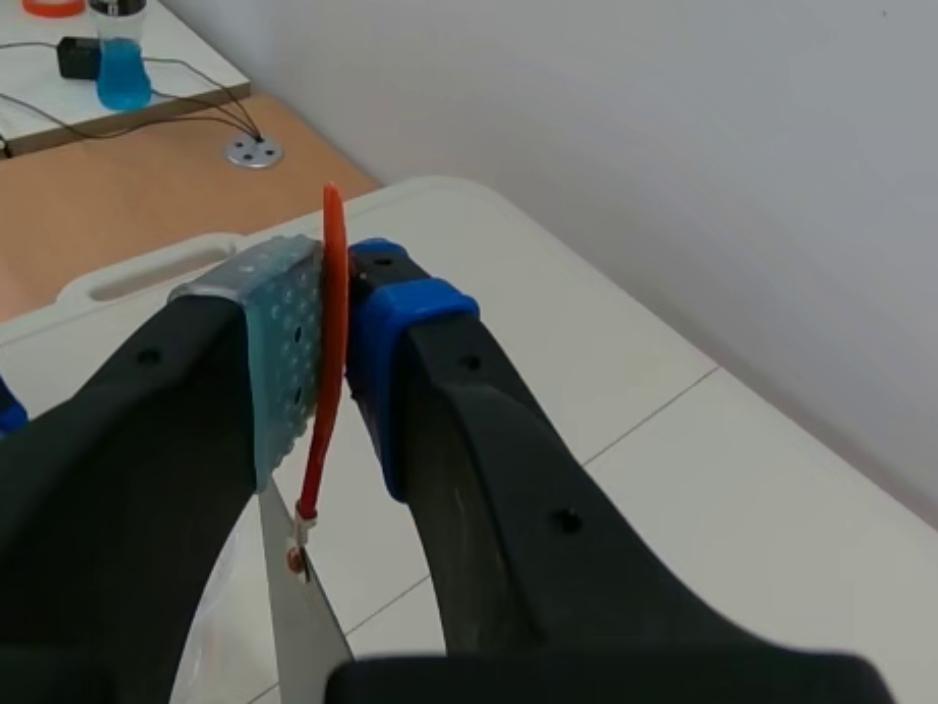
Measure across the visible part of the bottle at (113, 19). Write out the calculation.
Actual size ≈ 5.9 cm
Opposite edges: (94, 20), (143, 18)
Size in pixels = √((143 - 94)² + (20 - 18)²) = 49 px
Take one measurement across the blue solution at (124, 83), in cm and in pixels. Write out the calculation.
Actual size ≈ 9.0 cm
Opposite edges: (124, 39), (124, 108)
Size in pixels = 108 - 39 = 69 px
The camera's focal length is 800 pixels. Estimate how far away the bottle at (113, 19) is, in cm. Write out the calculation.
Depth = focal length · actual size / size in pixels = 800 · 5.9 / 49 = 96.3 cm
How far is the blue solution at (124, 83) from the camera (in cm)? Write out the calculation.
Depth = focal length · actual size / size in pixels = 800 · 9.0 / 69 = 104.3 cm
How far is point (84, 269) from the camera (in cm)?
83.6
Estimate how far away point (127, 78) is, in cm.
104.6
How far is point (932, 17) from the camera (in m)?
0.503
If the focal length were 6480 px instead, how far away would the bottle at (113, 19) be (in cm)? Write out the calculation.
Depth = focal length · actual size / size in pixels = 6480 · 5.9 / 49 = 780.2 cm
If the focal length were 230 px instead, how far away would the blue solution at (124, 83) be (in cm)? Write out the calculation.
Depth = focal length · actual size / size in pixels = 230 · 9.0 / 69 = 30.0 cm
